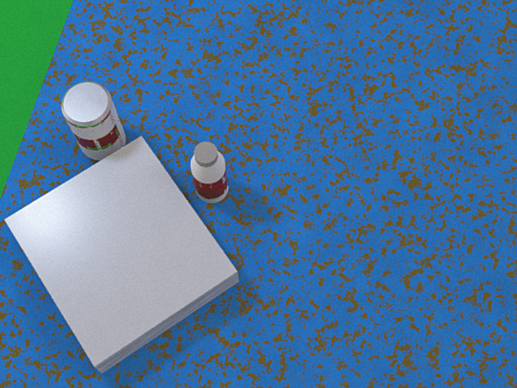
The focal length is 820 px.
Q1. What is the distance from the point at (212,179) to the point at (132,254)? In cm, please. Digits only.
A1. 14.3

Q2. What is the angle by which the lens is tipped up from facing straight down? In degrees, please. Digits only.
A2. 21

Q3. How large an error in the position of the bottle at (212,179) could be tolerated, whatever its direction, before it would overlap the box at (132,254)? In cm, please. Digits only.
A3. 2.2

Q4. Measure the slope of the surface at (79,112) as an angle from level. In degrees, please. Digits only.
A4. 0

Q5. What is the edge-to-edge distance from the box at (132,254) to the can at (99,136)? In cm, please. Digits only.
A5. 1.4

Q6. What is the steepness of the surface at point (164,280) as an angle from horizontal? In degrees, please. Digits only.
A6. 0

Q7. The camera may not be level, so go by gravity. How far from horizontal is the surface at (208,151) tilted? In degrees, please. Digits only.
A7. 0

